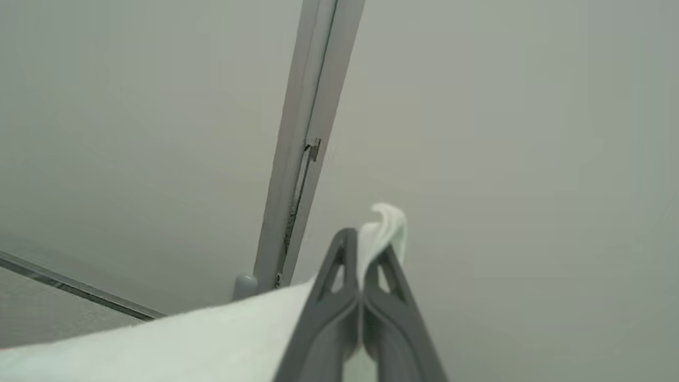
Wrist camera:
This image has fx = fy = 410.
Question: Report the depth value at the point at (153, 170). Answer in centimeters. Leave out the unit.
Answer: 60.6

Question: Report the depth value at the point at (536, 377). Answer in centimeters. Leave out the unit.
Answer: 58.3

Question: Report the depth value at the point at (575, 264). Answer in centimeters. Leave out the unit.
Answer: 51.1

Question: Report the depth value at the point at (478, 336). Answer in centimeters. Leave out the unit.
Answer: 58.2

Question: Report the depth value at the point at (637, 286). Answer in centimeters. Leave out the unit.
Answer: 50.0

Question: Report the depth value at the point at (383, 159). Answer in centimeters. Leave out the unit.
Answer: 52.3

Question: How far does the camera sit from the point at (468, 288) (centimeters)? Leave out the unit.
Answer: 55.8

